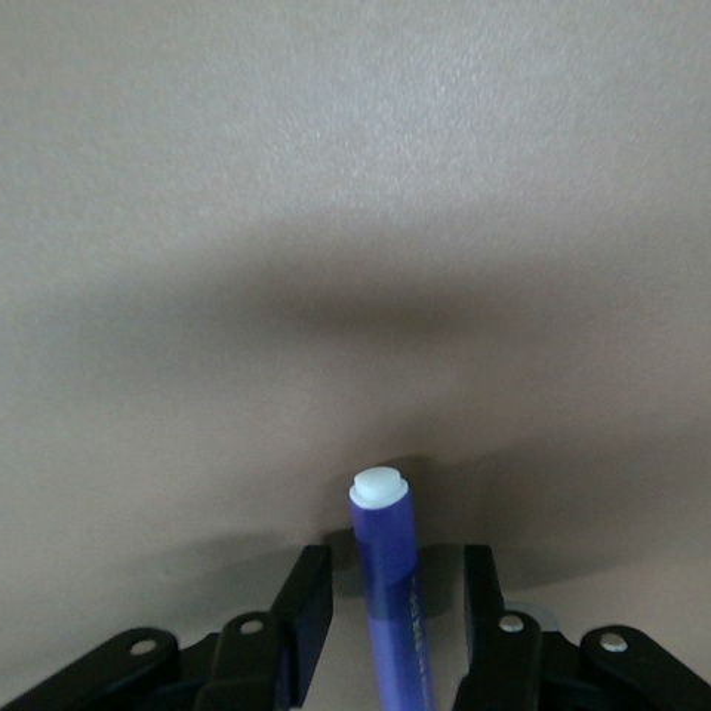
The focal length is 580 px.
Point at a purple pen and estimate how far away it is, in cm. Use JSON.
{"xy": [382, 504], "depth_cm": 13.9}
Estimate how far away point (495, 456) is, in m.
0.15
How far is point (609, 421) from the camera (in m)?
0.15
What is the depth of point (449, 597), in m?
0.16
